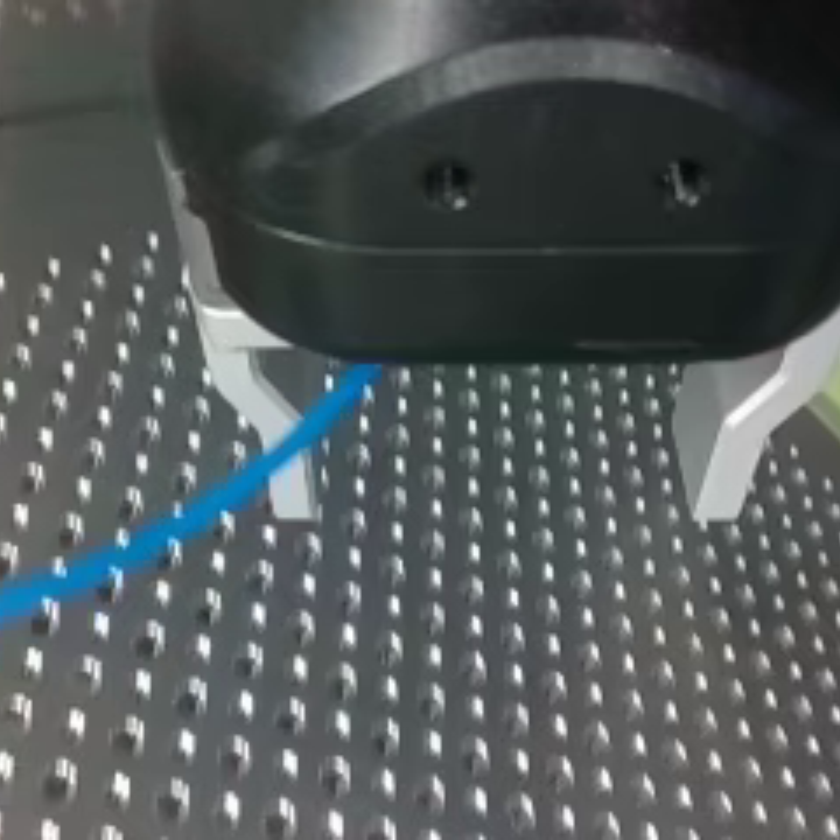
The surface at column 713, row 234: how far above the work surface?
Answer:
Roughly 229mm
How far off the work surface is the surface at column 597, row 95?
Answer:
Roughly 236mm
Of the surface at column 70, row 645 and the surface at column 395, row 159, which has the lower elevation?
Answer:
The surface at column 70, row 645
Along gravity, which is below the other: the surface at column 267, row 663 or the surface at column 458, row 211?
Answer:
The surface at column 267, row 663
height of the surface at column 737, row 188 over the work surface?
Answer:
Roughly 233mm
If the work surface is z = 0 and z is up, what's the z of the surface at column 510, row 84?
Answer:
Roughly 234mm
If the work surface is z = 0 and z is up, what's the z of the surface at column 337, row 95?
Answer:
Roughly 228mm
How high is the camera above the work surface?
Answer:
Roughly 269mm
